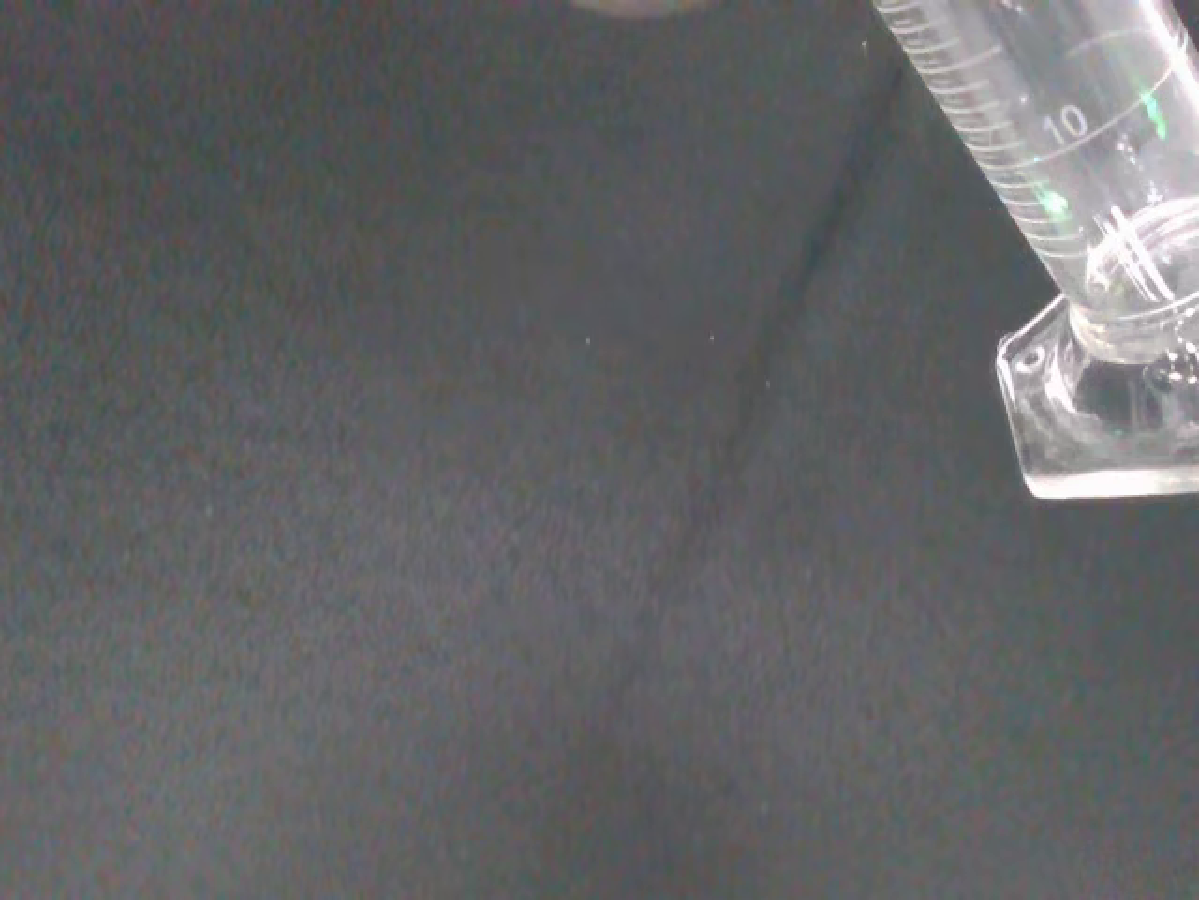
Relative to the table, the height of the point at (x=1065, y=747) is 0.0 in.
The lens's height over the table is 11.3 in.
